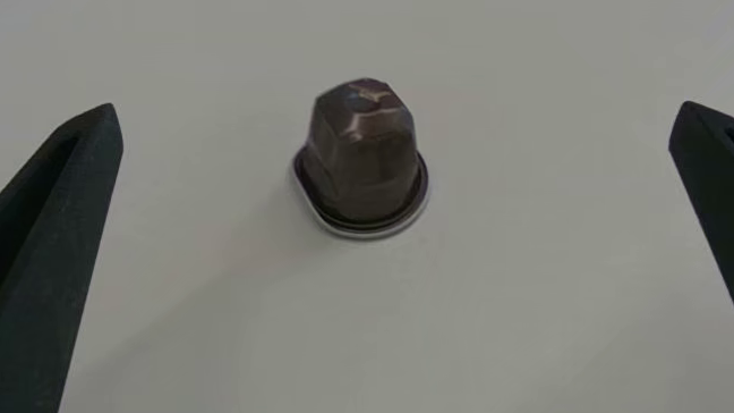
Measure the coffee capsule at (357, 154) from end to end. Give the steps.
Actual size ≈ 4.0 cm
Edges: (326, 92), (396, 231)
Apparent size = √((396 − 326)² + (231 − 92)²) = 156 px
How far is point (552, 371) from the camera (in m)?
0.167
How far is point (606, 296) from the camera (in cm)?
17.9
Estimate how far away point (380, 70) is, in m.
0.230
